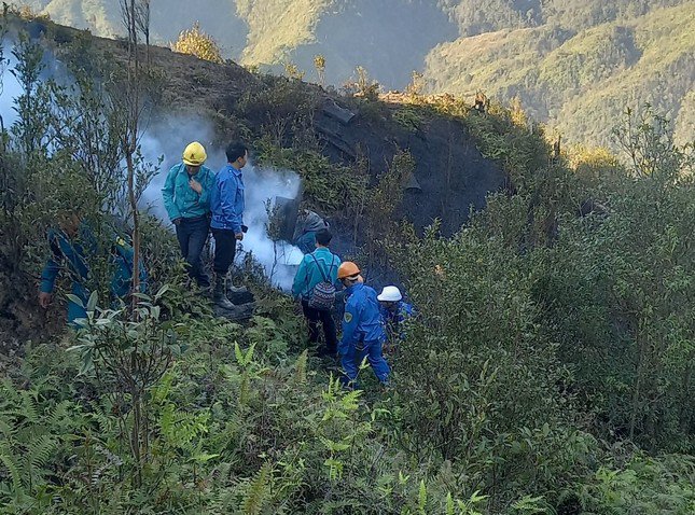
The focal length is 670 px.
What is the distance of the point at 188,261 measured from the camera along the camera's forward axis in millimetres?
6781

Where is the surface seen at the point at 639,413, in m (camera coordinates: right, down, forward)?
(3.20, 1.71, 7.30)

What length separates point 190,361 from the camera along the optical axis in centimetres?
437

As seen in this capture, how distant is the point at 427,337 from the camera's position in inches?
202

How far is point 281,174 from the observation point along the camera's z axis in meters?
10.8

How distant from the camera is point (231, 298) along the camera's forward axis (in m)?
7.16

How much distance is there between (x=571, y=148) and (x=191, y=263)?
74.4 feet

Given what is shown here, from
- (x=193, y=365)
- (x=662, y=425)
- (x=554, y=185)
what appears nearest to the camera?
(x=193, y=365)

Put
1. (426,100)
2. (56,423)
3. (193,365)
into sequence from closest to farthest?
(56,423) < (193,365) < (426,100)

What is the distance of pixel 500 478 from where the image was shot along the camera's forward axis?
13.9 feet

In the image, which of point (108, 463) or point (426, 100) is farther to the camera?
point (426, 100)

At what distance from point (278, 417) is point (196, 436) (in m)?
0.47

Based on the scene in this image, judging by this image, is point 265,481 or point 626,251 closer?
point 265,481

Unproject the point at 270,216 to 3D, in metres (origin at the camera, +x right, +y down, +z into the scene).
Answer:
(-1.02, -0.55, 8.84)

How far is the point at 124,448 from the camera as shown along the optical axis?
317 cm

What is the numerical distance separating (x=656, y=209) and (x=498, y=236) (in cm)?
181

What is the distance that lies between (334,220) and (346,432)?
7.56 metres

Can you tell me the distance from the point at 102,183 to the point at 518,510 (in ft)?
13.0

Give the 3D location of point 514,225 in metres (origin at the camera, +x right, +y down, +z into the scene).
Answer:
(2.01, -0.38, 8.03)

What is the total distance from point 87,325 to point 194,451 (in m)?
0.94

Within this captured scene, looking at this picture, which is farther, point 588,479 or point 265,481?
point 588,479

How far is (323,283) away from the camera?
6.72m

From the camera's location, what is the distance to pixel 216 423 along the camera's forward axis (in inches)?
142
